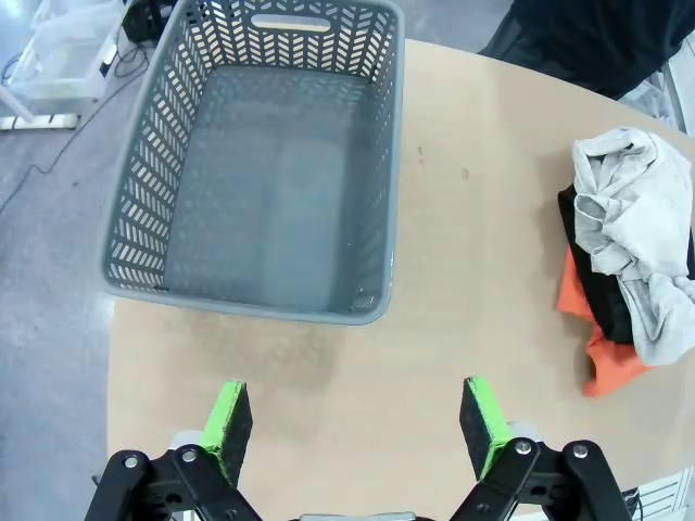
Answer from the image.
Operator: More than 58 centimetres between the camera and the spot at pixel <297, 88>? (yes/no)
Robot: no
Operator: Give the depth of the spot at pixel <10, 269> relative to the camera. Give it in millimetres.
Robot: 1189 millimetres
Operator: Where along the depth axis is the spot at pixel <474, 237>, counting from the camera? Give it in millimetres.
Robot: 447 millimetres
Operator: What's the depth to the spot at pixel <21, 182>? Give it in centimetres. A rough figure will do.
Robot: 125 centimetres
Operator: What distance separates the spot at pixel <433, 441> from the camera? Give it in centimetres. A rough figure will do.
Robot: 41 centimetres
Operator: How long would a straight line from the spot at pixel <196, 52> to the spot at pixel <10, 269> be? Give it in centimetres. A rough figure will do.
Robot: 148 centimetres
